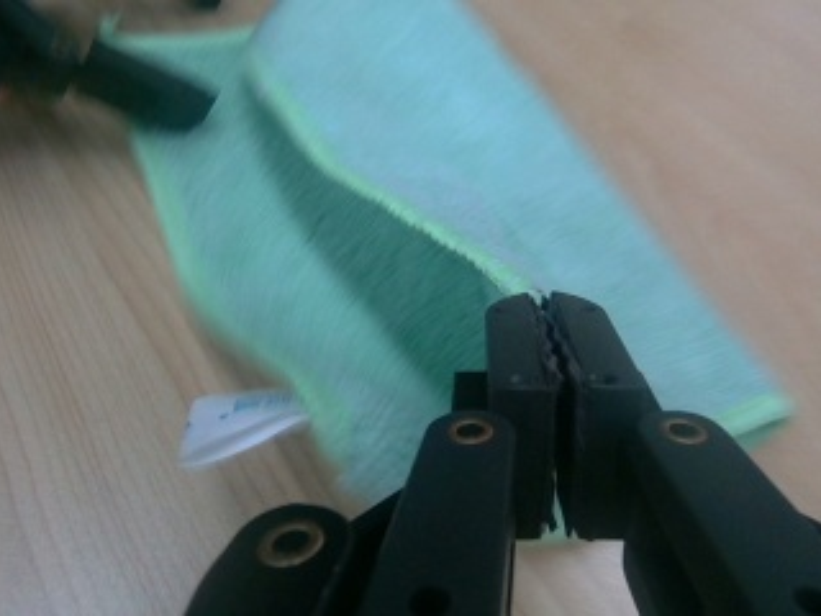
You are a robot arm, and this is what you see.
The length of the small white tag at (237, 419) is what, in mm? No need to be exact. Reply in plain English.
About 34 millimetres, I think.
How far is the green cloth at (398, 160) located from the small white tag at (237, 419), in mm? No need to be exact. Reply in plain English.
Approximately 107 millimetres.
